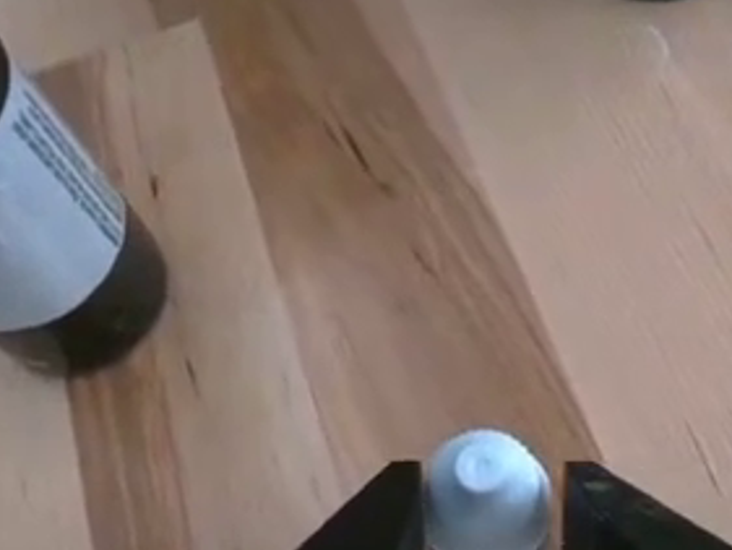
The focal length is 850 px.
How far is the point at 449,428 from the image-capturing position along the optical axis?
146 mm

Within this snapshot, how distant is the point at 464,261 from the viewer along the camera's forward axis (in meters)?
0.161

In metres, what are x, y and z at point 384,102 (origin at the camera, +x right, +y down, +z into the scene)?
(0.004, -0.036, 0.181)

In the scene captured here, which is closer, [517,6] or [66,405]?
[66,405]

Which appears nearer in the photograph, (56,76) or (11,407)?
(11,407)

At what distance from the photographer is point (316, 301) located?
0.531 feet

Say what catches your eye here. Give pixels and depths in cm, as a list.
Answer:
- small white-capped bottle [483,512]: 10.0 cm

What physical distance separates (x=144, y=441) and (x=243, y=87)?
8.0cm

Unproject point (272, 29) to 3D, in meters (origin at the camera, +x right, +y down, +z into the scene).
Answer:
(-0.021, -0.054, 0.196)

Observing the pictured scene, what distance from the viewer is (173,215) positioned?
17.6 centimetres

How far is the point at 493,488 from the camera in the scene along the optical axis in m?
0.100

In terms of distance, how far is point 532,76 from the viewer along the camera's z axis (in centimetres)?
17.9

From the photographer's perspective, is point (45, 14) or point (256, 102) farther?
point (45, 14)

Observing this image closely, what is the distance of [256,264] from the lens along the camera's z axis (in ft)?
0.550

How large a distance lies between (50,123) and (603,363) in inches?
3.83

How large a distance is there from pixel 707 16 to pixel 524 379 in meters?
0.091

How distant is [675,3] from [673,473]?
0.104m

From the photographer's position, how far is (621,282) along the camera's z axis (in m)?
0.153
